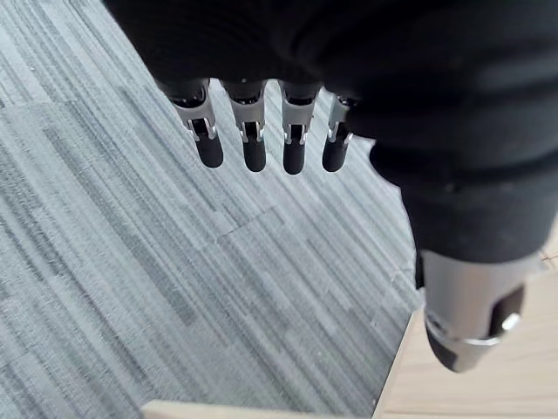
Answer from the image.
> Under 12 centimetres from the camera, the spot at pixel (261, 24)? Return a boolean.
True
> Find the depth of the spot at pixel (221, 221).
68.9 centimetres
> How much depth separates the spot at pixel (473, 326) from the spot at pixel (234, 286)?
56.3 centimetres
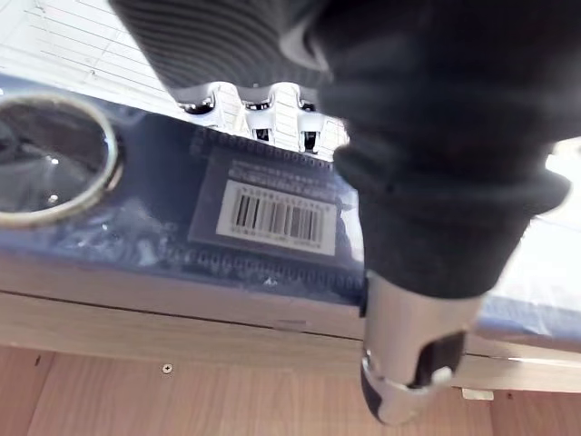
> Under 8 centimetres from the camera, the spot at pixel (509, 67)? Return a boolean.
True
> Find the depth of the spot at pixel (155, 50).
7.0 centimetres
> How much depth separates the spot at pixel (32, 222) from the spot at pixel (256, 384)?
27.3 centimetres
